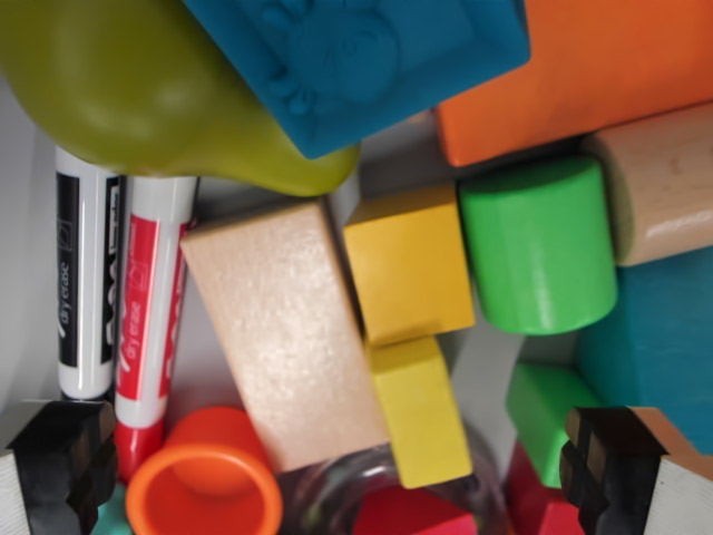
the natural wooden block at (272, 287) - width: 2 inches
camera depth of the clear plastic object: 8 inches
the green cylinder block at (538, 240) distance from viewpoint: 6 inches
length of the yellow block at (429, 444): 2 inches
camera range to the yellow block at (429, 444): 7 inches
